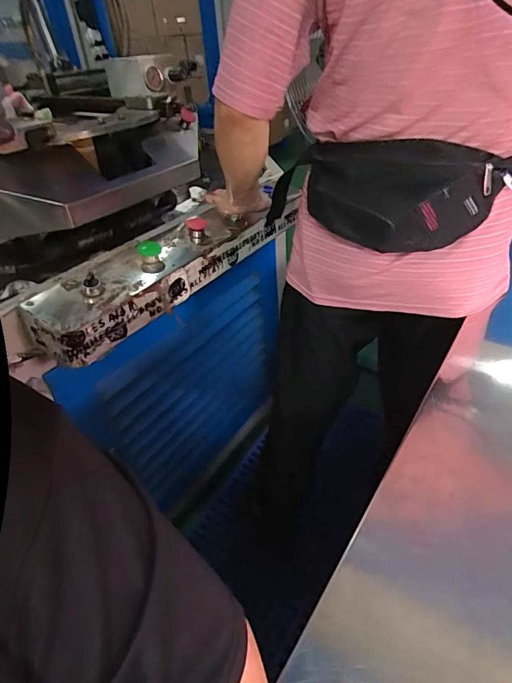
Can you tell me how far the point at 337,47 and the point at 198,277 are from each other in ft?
1.325

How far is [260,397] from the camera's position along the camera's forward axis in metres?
1.307

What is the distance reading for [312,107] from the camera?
24.18 inches

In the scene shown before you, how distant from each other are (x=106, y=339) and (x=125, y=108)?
1.788 feet

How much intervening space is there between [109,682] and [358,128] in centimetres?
60.2

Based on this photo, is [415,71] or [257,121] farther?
[257,121]

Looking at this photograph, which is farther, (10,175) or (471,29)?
(10,175)

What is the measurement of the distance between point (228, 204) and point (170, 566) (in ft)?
2.127

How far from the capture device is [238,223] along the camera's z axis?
0.850 metres

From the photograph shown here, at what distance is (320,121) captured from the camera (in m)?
0.610

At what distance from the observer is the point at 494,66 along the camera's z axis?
46.4 centimetres

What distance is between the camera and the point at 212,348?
1.042 m

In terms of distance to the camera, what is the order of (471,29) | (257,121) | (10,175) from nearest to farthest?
(471,29), (257,121), (10,175)

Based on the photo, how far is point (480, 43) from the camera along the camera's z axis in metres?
0.448

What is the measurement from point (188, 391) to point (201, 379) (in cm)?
4.9

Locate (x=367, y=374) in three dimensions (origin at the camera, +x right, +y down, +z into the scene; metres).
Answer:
(0.428, 0.126, 1.602)

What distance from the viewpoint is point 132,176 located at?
777 mm

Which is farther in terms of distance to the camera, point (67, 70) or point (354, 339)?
point (67, 70)

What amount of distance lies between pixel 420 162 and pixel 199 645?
551 millimetres

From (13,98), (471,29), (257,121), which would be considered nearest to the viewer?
(471,29)

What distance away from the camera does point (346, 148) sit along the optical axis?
0.582 m

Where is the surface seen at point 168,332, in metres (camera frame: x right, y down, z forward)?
(-0.182, -0.020, 0.872)

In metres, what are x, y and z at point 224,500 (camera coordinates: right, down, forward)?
(-0.092, 0.458, 1.211)
